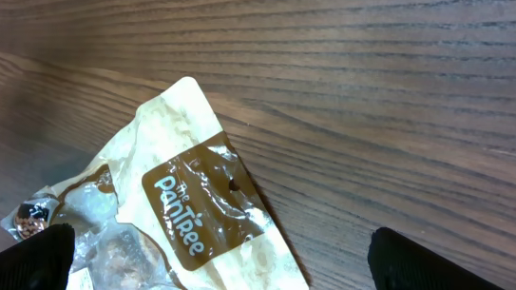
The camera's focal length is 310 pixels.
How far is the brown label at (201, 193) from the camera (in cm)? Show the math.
Real size ~ 7.1 cm
Endpoints: (180, 154), (232, 249)
Size in pixels = sqrt((232 - 180)**2 + (249 - 154)**2) = 108 px
Depth = focal length * real size / size in pixels = 310 * 7.1 / 108 = 20.4 cm
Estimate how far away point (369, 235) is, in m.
0.17
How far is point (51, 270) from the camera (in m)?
0.08
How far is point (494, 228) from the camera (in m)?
0.14
